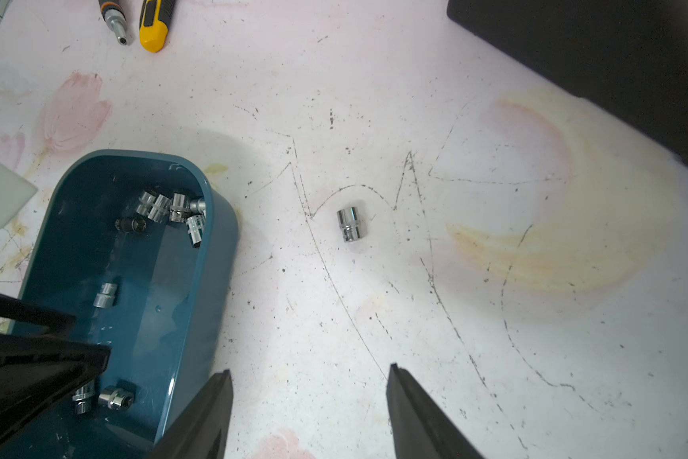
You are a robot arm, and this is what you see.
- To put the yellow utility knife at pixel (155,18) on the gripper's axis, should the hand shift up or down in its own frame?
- Go up.
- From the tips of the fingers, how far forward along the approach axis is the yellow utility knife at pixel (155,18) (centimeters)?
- 32 cm forward.
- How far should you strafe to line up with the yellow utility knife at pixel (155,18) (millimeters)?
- 182 mm to the left or so.
